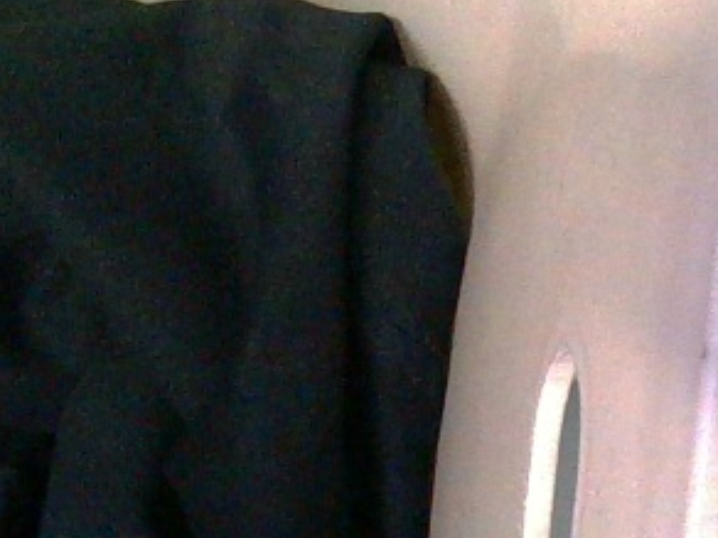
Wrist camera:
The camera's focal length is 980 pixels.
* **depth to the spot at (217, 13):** 8.6 in
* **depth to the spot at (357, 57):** 8.1 in
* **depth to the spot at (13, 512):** 8.9 in
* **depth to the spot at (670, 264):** 2.8 in
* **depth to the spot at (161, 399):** 8.1 in
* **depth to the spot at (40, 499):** 9.0 in
